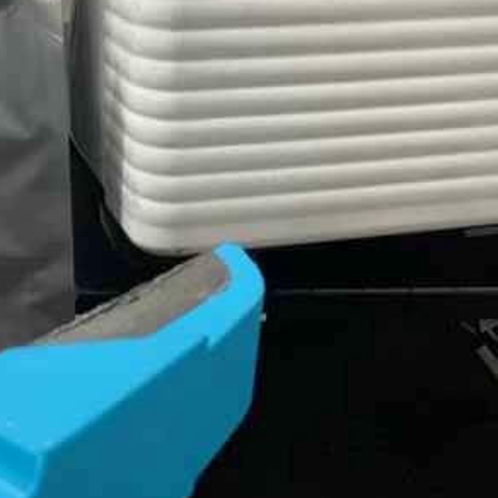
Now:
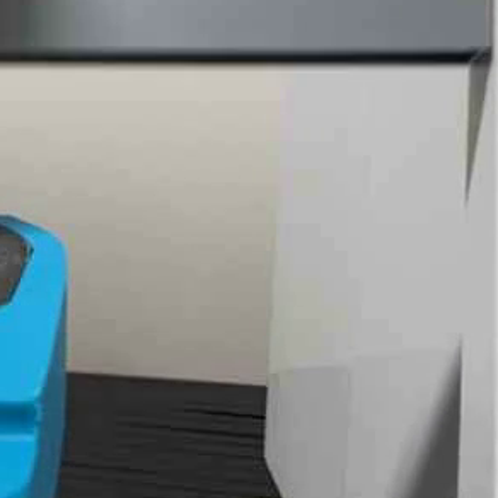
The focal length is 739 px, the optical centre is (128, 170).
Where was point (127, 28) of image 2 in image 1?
out of view
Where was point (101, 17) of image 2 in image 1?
out of view
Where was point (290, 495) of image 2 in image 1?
out of view
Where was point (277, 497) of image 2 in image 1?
hidden
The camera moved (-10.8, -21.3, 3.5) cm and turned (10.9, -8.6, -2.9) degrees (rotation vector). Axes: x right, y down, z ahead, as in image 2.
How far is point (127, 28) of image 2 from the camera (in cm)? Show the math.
Match in image 1: out of view, so can't triangulate
Depth ~ 19.5 cm
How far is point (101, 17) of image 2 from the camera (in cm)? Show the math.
Match in image 1: out of view, so can't triangulate
Depth ~ 19.7 cm
